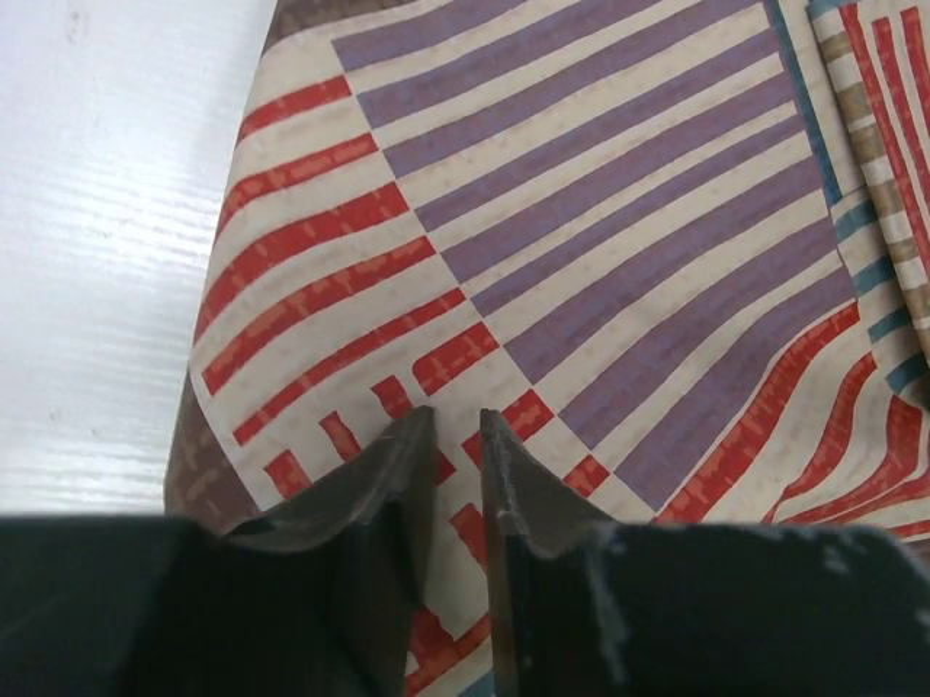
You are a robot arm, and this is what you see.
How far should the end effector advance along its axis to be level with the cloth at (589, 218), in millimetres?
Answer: 86 millimetres along the approach axis.
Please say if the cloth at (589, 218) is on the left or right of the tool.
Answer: Right, as far as I can tell.
